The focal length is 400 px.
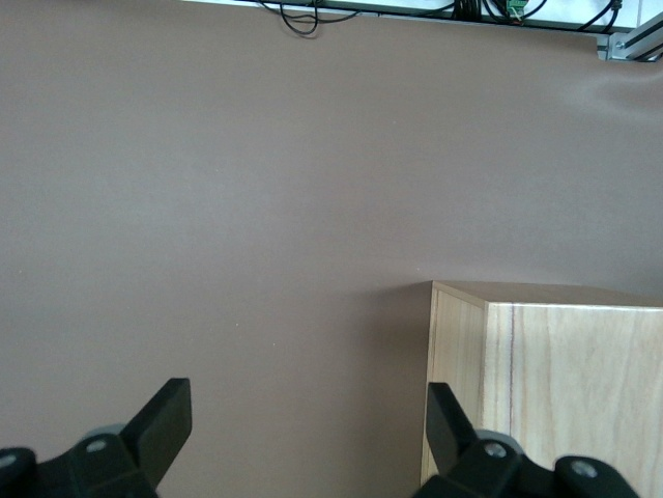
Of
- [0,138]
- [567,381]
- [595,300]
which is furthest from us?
[0,138]

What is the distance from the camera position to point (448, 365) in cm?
55.9

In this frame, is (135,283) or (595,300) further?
(135,283)

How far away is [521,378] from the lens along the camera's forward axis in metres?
0.44

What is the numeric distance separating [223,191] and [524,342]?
47.2 centimetres

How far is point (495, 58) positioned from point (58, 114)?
69.4cm

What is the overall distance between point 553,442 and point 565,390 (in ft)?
0.20

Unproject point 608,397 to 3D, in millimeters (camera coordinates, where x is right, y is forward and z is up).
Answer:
(308, 447, -162)

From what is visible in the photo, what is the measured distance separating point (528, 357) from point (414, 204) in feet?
0.96

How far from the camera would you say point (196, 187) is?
0.63 meters

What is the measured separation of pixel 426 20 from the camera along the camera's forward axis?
0.63 metres

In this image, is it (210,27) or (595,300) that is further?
(210,27)

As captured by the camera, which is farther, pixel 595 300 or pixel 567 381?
pixel 595 300

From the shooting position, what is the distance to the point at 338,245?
642 millimetres

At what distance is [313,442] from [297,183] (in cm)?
42.0

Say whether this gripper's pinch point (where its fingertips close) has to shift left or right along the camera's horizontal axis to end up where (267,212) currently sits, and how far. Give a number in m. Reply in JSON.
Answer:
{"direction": "left", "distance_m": 0.096}

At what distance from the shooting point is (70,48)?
613 millimetres

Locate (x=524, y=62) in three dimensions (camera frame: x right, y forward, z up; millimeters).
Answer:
(307, 643, 308)

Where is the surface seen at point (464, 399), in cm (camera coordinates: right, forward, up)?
(16.0, 49.3, -18.0)

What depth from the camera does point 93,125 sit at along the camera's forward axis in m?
0.62

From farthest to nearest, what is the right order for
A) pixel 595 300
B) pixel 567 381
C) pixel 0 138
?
pixel 0 138 → pixel 595 300 → pixel 567 381

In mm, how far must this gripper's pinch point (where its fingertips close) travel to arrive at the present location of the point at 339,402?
519

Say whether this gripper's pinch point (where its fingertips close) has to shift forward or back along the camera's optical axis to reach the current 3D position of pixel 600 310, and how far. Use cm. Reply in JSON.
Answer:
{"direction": "forward", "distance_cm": 27.8}

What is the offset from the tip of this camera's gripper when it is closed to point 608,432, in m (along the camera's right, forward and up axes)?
(0.319, 0.284, -0.139)

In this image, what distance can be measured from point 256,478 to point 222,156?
1.714 ft

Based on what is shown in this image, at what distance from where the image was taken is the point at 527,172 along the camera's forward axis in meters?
0.65

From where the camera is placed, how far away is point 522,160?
0.65 m
